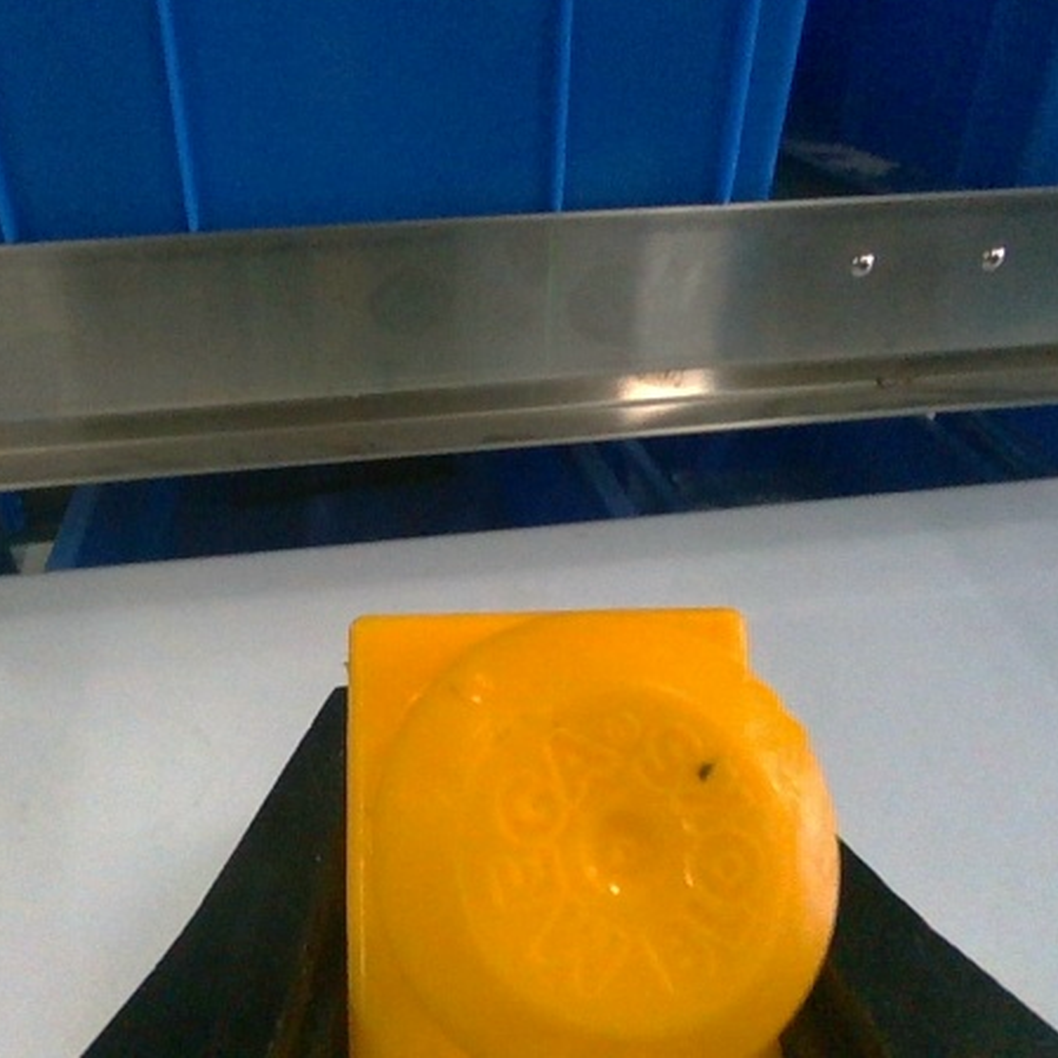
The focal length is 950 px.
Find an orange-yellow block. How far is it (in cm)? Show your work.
Location: (578, 844)
Opposite edges: (352, 834), (835, 834)
Size in the image = 835 - 352 = 483 px
Actual size ≈ 3.4 cm
Depth = focal length * actual size / size in the image = 950 * 3.4 / 483 = 6.7 cm
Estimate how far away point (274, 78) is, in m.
0.319
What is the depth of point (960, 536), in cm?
48.7
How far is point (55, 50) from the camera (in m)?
0.307
